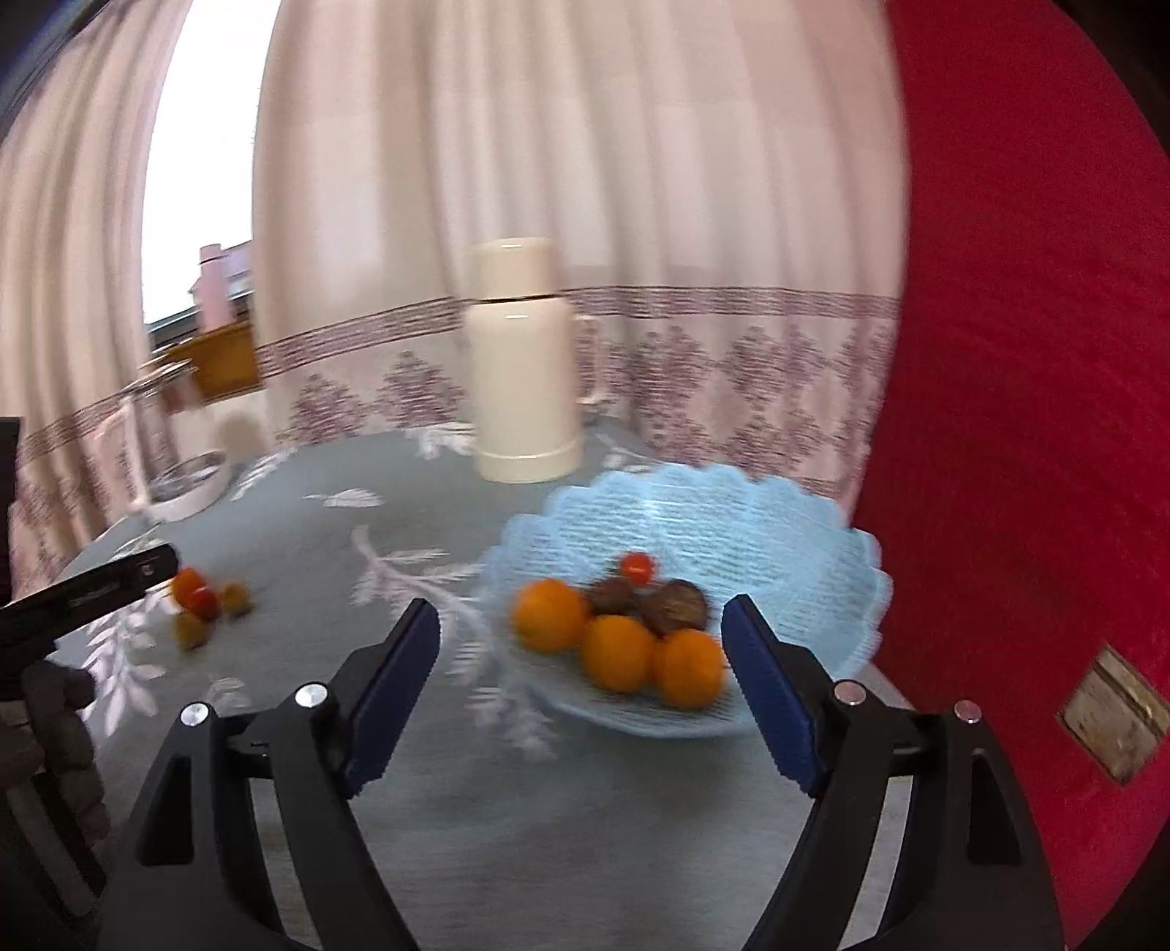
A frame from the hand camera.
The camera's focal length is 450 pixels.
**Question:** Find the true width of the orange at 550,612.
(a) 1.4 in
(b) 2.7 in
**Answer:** (a) 1.4 in

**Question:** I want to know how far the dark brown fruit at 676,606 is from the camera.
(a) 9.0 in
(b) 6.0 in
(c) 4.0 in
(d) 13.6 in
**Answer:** (a) 9.0 in

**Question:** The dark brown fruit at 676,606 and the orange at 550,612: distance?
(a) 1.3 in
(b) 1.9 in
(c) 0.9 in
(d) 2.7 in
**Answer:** (d) 2.7 in

